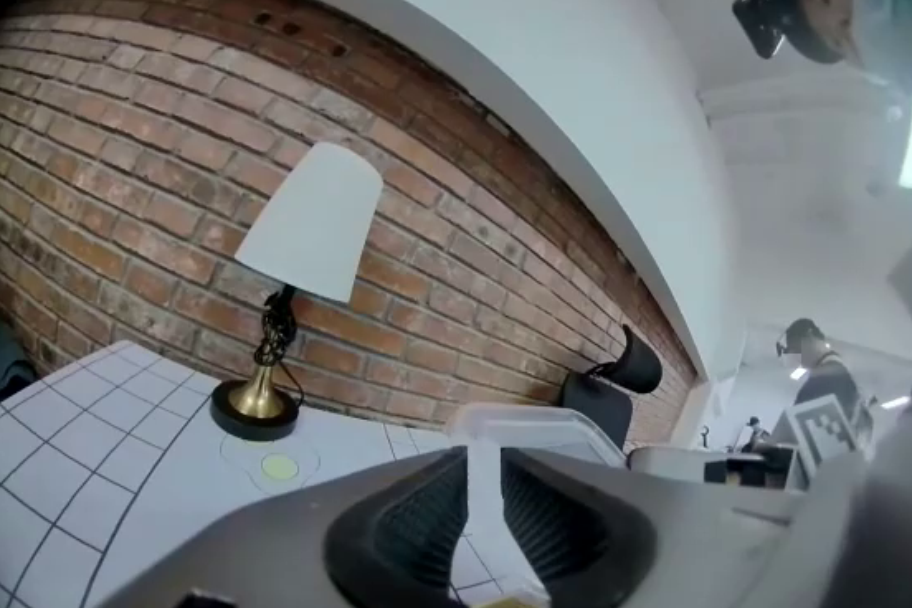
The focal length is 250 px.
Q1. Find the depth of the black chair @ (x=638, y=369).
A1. 66.0cm

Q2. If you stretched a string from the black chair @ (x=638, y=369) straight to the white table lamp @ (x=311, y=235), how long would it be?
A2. 81.9cm

